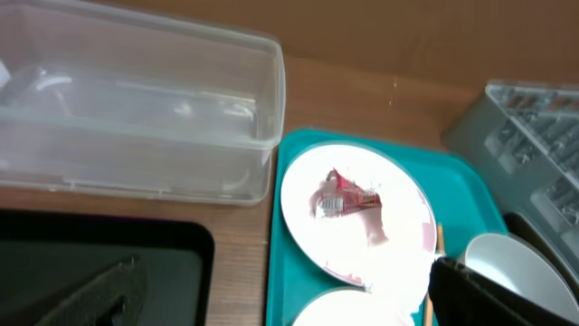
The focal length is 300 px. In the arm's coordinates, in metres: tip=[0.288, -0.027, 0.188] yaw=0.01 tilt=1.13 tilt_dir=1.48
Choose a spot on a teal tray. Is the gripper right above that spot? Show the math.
Teal tray: pixel (465, 209)
Going straight down, the gripper lands: below the image
Gap right in the image ≈ 0.290 m
Gap up in the image ≈ 0.169 m
Image right, in the arm's axes = (cos(yaw), sin(yaw)) = (cos(0.01), sin(0.01)) = (1.000, 0.010)
Image up, in the arm's axes = (-sin(yaw), cos(yaw)) = (-0.010, 1.000)
Move = gap right × image right + gap up × image up = 0.290 × (1.000, 0.010) + 0.169 × (-0.010, 1.000) = (0.288, 0.172) m
New position = tip + move = (0.288, -0.027) + (0.288, 0.172) = (0.576, 0.145) m
Distance to move = √(0.288² + 0.172²) = 0.335 m
Lined up (within 0.02 m)? 0.335 ≥ 0.02, so no
